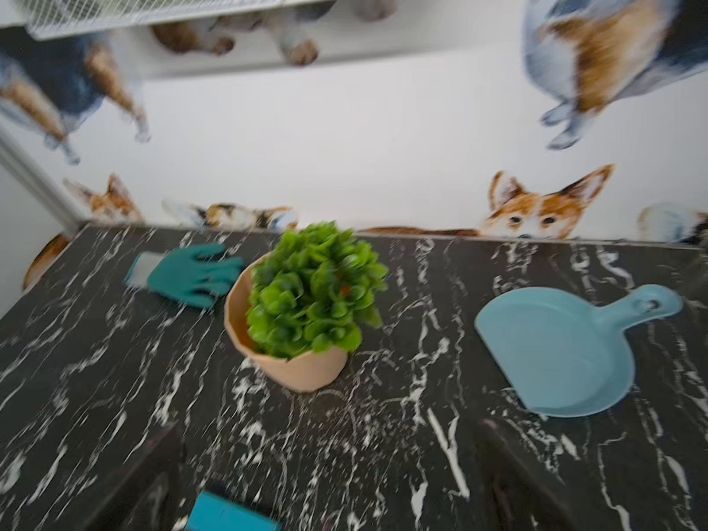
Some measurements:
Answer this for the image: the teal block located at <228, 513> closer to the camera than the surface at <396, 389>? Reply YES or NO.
YES
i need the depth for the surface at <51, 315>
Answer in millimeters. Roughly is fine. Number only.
465
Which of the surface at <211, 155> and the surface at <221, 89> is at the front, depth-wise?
surface at <221, 89>
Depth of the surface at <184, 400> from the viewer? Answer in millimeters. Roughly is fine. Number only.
367
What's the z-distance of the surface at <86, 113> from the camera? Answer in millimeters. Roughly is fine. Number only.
477
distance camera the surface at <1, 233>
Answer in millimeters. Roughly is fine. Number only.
524
